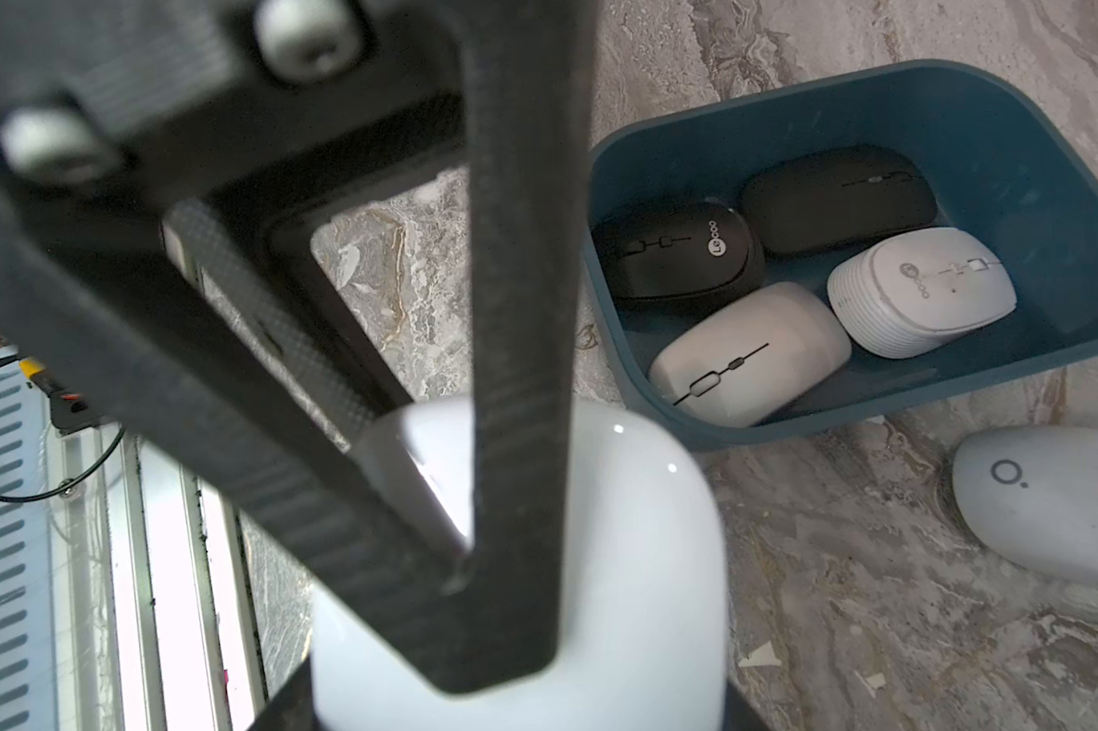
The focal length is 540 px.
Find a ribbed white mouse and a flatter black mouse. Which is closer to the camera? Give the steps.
Ribbed white mouse: pixel (922, 291), depth ≈ 27.4 cm
Flatter black mouse: pixel (838, 199), depth ≈ 30.9 cm
Comparison: 27.4 < 30.9
Answer: ribbed white mouse
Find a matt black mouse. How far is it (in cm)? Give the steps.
Pixel: (675, 254)
Opposite edges: (678, 200), (678, 314)
Size in pixels = 314 − 200 = 114 px
Real size ≈ 6.2 cm
Distance from the camera = focal length × real size / size in pixels = 540 × 6.2 / 114 = 29.4 cm
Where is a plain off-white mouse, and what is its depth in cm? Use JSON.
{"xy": [747, 354], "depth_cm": 27.4}
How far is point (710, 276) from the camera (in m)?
0.290
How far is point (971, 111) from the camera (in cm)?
28.8
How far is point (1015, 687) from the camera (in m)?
0.241
